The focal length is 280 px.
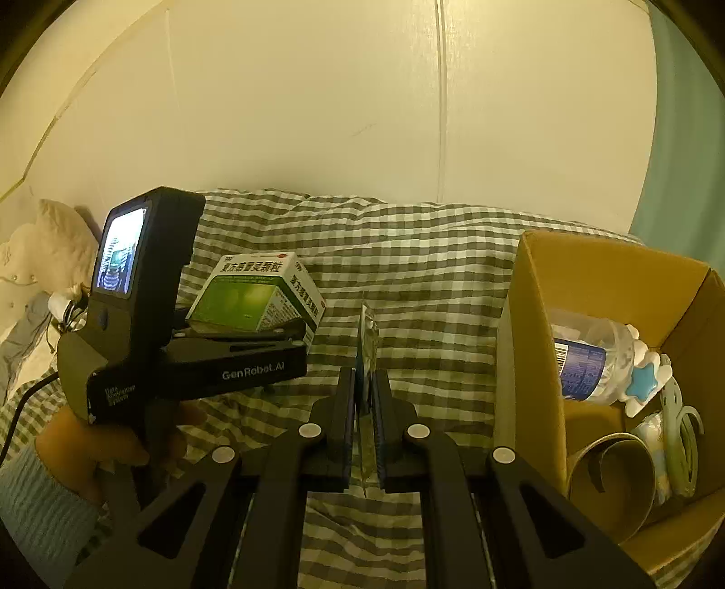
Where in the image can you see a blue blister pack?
(366,335)

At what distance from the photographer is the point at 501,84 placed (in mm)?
218

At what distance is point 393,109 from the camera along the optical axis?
0.273 metres

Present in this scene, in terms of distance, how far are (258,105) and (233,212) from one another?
0.156 metres

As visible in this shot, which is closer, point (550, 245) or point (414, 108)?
point (550, 245)

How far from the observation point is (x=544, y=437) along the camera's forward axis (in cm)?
7.7

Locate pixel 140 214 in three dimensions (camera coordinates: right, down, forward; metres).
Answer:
(-0.098, -0.039, 0.090)

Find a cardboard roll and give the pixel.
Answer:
[607,480]

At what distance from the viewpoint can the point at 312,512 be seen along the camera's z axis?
13.5 cm

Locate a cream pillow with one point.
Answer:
(50, 254)

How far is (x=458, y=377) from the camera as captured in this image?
0.658ft

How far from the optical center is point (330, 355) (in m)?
0.237

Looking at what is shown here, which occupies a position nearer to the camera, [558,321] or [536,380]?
[536,380]

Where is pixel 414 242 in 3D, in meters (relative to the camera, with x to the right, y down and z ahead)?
(0.054, -0.065, 0.288)

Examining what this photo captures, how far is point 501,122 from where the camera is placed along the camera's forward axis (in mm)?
250

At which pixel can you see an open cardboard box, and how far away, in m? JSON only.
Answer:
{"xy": [535, 290], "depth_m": 0.114}

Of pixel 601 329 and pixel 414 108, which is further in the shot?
pixel 414 108

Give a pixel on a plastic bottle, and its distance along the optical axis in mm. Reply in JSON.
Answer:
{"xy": [589, 358], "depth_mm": 126}

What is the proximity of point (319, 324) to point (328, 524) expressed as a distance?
17.4 cm

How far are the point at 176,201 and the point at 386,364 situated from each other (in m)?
0.184

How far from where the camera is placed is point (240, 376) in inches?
4.80

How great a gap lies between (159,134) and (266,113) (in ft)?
0.759
